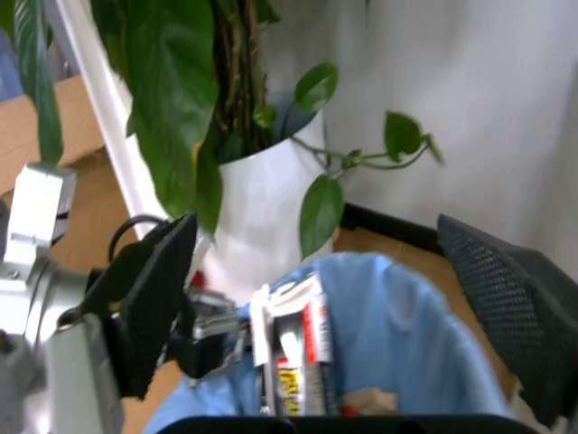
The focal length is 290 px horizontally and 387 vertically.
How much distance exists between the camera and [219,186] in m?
0.450

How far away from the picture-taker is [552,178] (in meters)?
0.610

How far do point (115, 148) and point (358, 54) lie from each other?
74.4 centimetres

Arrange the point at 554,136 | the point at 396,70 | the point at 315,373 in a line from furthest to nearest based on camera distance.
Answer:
the point at 396,70 → the point at 554,136 → the point at 315,373

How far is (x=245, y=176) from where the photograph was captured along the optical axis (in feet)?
1.745

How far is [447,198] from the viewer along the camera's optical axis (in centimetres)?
78.1

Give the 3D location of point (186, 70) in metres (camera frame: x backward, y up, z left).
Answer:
(-0.365, 0.140, 0.125)

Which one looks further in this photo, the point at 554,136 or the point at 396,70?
the point at 396,70

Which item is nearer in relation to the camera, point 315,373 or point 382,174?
point 315,373

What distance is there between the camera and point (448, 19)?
633mm

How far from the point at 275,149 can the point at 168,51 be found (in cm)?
22.4

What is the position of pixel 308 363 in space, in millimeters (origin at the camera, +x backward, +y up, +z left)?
(-235, -87, -18)

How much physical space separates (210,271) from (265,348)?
452 millimetres

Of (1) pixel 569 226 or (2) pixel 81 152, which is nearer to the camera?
(1) pixel 569 226

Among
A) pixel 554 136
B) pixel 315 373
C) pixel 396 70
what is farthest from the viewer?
pixel 396 70

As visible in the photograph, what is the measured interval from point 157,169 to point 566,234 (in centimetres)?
84.1

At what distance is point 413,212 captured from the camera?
870 millimetres

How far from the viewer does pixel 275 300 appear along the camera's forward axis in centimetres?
27.0

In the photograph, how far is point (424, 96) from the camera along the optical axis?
72.7 cm

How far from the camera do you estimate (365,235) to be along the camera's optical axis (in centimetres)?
100.8

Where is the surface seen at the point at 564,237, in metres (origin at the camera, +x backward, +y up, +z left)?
(-0.634, -0.030, -0.613)

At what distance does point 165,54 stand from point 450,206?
0.735 m

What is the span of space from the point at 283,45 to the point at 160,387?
0.848 metres
